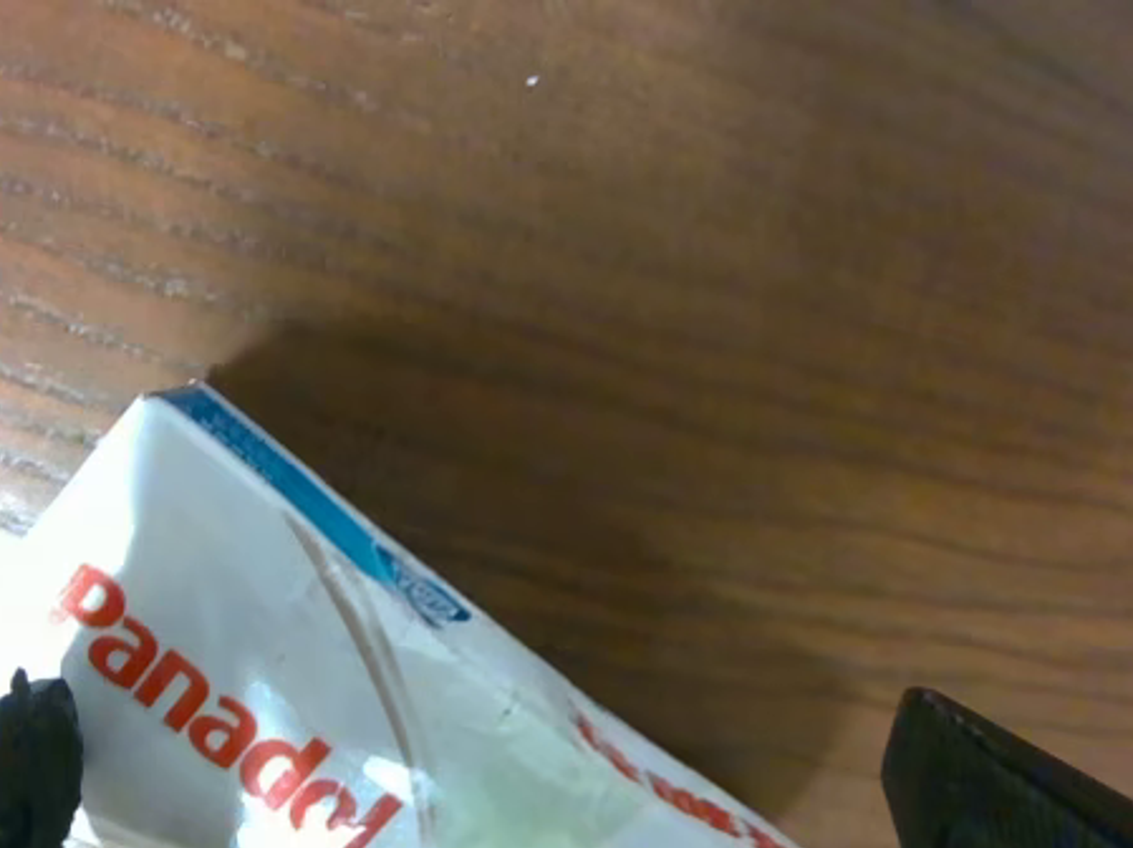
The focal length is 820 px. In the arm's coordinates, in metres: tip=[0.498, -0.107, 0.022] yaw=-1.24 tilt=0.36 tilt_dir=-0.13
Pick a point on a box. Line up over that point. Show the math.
Box: at (415, 720)
Spot straight below the gripper: (478, 751)
Gap right in the picture ≈ -0.007 m
Gap up in the picture ≈ 0.004 m
Picture right, in the arm's axes = (cos(yaw), sin(yaw)) = (cos(-1.24), sin(-1.24)) = (0.325, -0.946)
Picture up, in the arm's axes = (-sin(yaw), cos(yaw)) = (0.946, 0.325)
Move = gap right * picture right + gap up * picture up = -0.007 * (0.325, -0.946) + 0.004 * (0.946, 0.325) = (0.002, 0.008) m
Target = tip + move = (0.498, -0.107) + (0.002, 0.008) = (0.500, -0.099) m
Distance to move = sqrt(0.002^2 + 0.008^2) = 0.008 m
Already lined up (within 0.02 m)? 0.008 < 0.02, so yes
